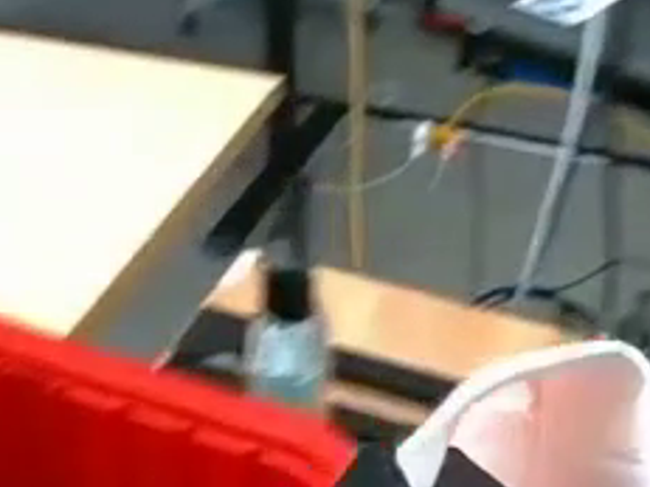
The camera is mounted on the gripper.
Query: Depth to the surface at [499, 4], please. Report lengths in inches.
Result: Approximately 38.6 in.
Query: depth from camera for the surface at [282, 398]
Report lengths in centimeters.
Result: Depth: 51.9 cm.
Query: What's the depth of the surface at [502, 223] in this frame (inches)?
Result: Looks like 92.3 in.
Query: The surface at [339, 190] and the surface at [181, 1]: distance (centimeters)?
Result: Roughly 127.3 cm.
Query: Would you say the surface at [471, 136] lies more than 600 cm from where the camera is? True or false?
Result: False
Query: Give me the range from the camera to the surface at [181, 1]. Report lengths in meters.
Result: Approximately 3.354 m.
